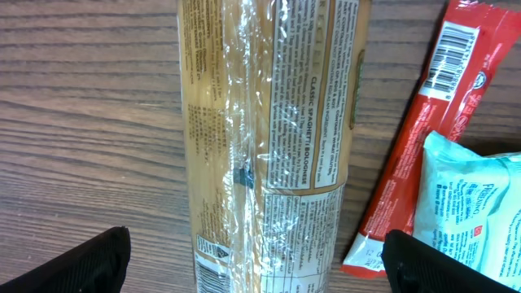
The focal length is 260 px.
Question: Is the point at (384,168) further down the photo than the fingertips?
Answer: Nope.

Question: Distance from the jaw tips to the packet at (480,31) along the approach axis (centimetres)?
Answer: Close to 5.2 centimetres.

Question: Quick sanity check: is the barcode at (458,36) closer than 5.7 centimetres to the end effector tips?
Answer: Nope

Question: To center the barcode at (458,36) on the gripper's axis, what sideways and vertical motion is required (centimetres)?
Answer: It's 8.8 centimetres to the right and 6.7 centimetres up in the gripper's frame.

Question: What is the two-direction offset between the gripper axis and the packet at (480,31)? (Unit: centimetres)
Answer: In the gripper's own frame, pointing the fingers straight at the packet at (480,31) calls for a shift of 9.6 centimetres to the right and 6.9 centimetres up.

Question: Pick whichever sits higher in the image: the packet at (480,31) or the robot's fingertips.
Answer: In the image, the packet at (480,31) appears higher than the robot's fingertips.

